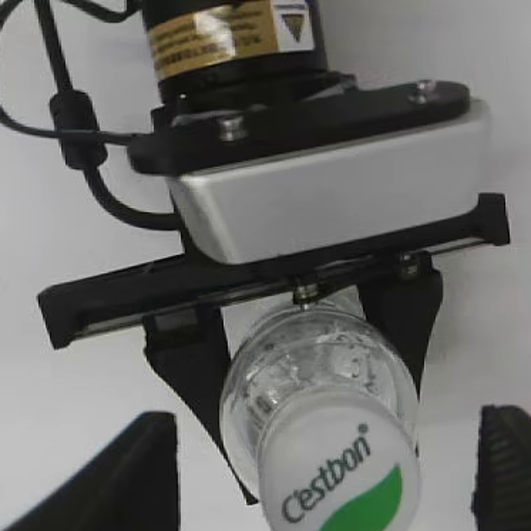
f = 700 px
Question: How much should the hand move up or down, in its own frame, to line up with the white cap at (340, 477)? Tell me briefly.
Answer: A correction of 1.1 cm down.

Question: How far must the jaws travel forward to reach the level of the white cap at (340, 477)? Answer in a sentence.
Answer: That'd be 1.0 cm.

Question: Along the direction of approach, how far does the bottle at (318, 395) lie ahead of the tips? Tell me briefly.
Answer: About 2.2 cm.

